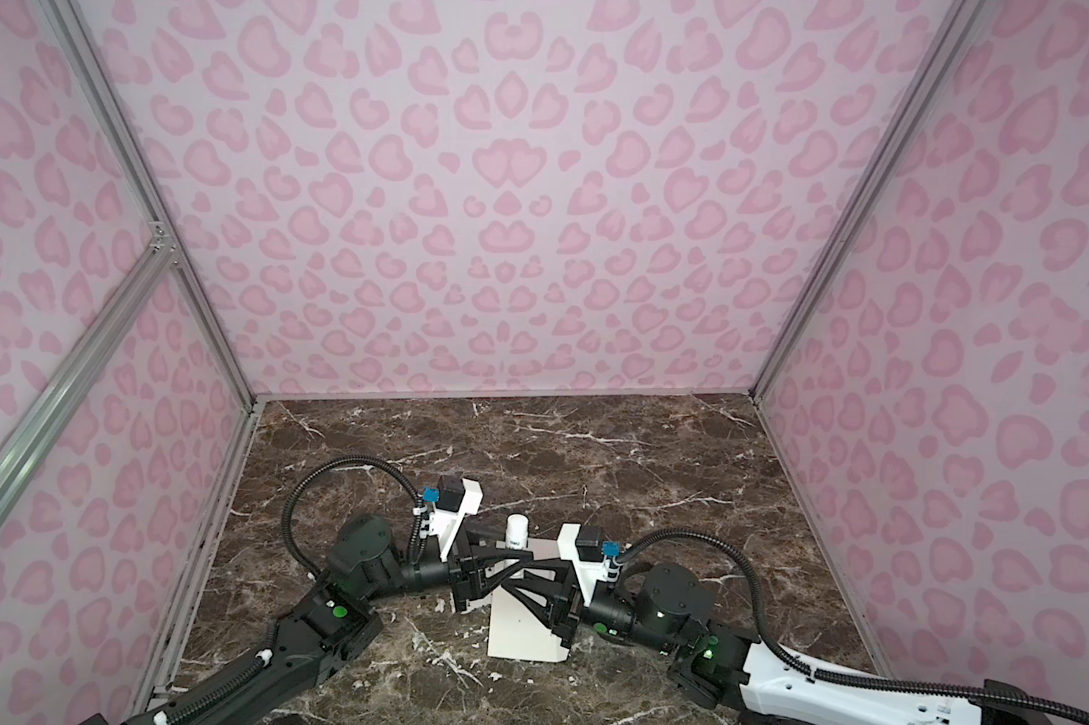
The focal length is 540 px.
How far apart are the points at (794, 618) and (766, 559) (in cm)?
10.9
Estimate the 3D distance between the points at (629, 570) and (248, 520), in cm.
73.7
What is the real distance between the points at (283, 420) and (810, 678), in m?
1.050
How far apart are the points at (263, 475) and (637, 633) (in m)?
0.806
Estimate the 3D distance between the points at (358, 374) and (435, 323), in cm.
23.4
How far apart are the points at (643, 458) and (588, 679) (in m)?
0.472
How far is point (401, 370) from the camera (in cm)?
122.1
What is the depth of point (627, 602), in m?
0.610
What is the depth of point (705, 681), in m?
0.565
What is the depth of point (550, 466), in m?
1.106
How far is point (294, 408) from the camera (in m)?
1.218
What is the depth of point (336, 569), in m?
0.555
